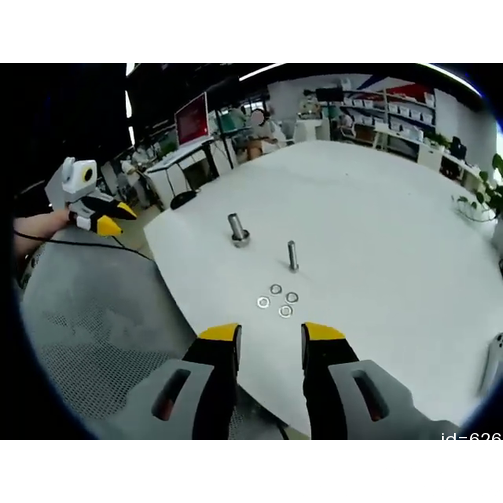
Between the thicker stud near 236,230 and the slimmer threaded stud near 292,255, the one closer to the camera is the slimmer threaded stud.
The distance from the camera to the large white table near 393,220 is 29.2 centimetres.
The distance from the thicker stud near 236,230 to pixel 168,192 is 203.2 centimetres.
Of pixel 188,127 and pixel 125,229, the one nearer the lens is pixel 188,127.
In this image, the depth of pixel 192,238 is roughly 38.8 centimetres.
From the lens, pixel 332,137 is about 308.5 centimetres away.
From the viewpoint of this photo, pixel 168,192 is 178.5 centimetres away.
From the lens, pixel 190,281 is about 29.2 centimetres away.
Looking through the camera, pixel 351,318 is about 18.9 centimetres away.
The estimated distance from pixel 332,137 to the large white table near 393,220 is 413.4 centimetres.
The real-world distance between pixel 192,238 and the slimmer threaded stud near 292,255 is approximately 26.8 centimetres.
